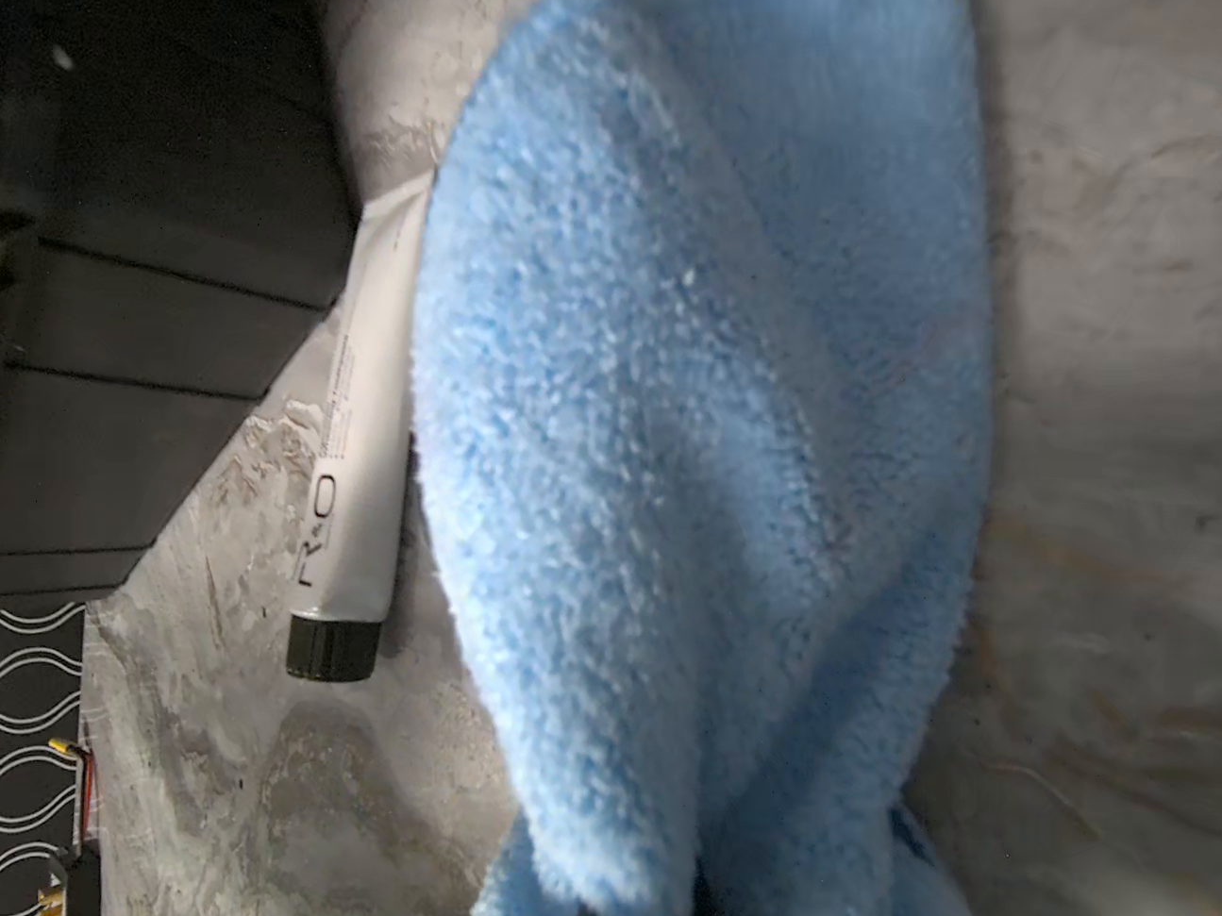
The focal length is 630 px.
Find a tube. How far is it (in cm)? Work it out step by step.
Location: (343, 582)
Opposite edges: (326, 680), (409, 181)
Apparent span = √((409 - 326)² + (680 - 181)²) = 506 px
Real span ≈ 15.8 cm
Distance from the camera = focal length · real span / apparent span = 630 · 15.8 / 506 = 19.7 cm
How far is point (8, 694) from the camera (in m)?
0.549
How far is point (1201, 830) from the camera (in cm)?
8.9
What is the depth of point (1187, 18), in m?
0.091
